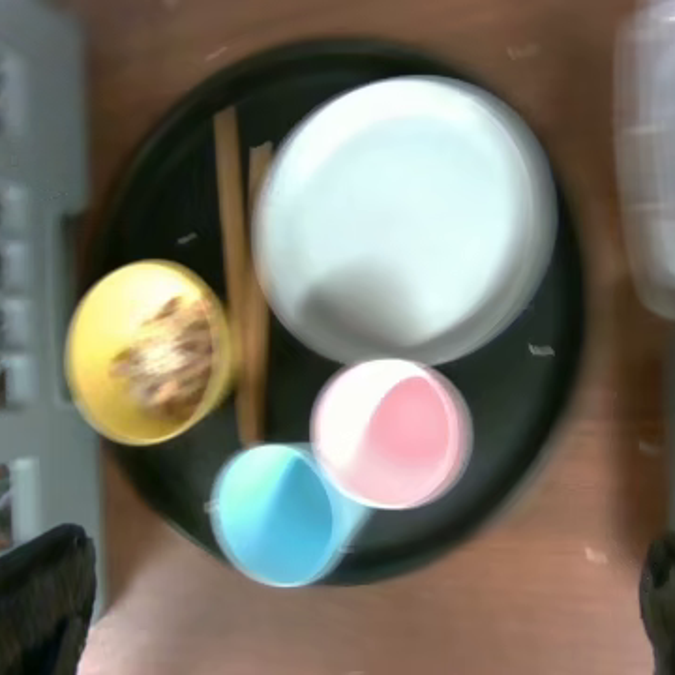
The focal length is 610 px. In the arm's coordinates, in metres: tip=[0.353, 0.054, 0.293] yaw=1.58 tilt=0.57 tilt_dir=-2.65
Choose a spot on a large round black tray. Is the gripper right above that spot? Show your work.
Large round black tray: pixel (512, 377)
Where the gripper would land: (501, 424)
Error right in the picture ≈ 0.007 m
Error up in the picture ≈ 0.029 m
Picture right, in the arm's axes = (cos(yaw), sin(yaw)) = (cos(1.58), sin(1.58)) = (-0.009, 1.000)
Picture up, in the arm's axes = (-sin(yaw), cos(yaw)) = (-1.000, -0.009)
Move = error right · picture right + error up · picture up = 0.007 · (-0.009, 1.000) + 0.029 · (-1.000, -0.009) = (-0.029, 0.007) m
New position = tip + move = (0.353, 0.054) + (-0.029, 0.007) = (0.324, 0.061) m
Length of the move = √((-0.029)² + 0.007²) = 0.030 m
Lined up (within 0.02 m)? 0.030 ≥ 0.02, so no
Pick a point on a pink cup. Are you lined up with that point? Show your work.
Pink cup: pixel (392, 430)
Where the gripper would land: (501, 424)
Error right in the picture ≈ -0.056 m
Error up in the picture ≈ 0.000 m
Picture right, in the arm's axes = (cos(yaw), sin(yaw)) = (cos(1.58), sin(1.58)) = (-0.009, 1.000)
Picture up, in the arm's axes = (-sin(yaw), cos(yaw)) = (-1.000, -0.009)
Move = error right · picture right + error up · picture up = -0.056 · (-0.009, 1.000) + 0.000 · (-1.000, -0.009) = (0.001, -0.056) m
New position = tip + move = (0.353, 0.054) + (0.001, -0.056) = (0.354, -0.002) m
Length of the move = √(0.001² + (-0.056)²) = 0.056 m
Lined up (within 0.02 m)? 0.056 ≥ 0.02, so no
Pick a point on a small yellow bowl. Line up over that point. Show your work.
Small yellow bowl: pixel (134, 291)
Where the gripper would land: (501, 424)
Error right in the picture ≈ -0.251 m
Error up in the picture ≈ 0.089 m
Picture right, in the arm's axes = (cos(yaw), sin(yaw)) = (cos(1.58), sin(1.58)) = (-0.009, 1.000)
Picture up, in the arm's axes = (-sin(yaw), cos(yaw)) = (-1.000, -0.009)
Move = error right · picture right + error up · picture up = -0.251 · (-0.009, 1.000) + 0.089 · (-1.000, -0.009) = (-0.087, -0.252) m
New position = tip + move = (0.353, 0.054) + (-0.087, -0.252) = (0.266, -0.198) m
Length of the move = √((-0.087)² + (-0.252)²) = 0.267 m
Lined up before moving (within 0.02 m)? 0.267 ≥ 0.02, so no
